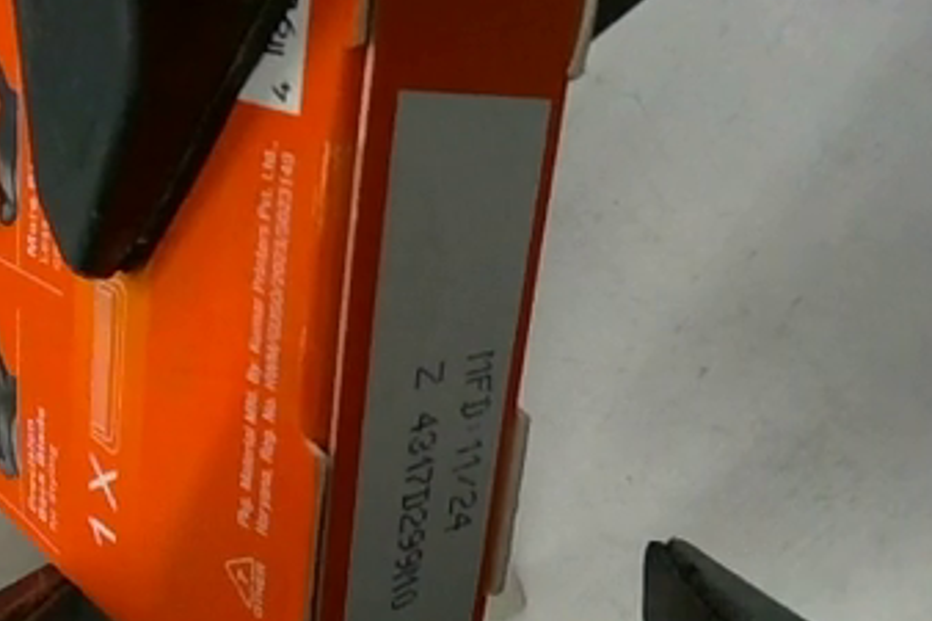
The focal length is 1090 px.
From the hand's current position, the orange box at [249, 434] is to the left.
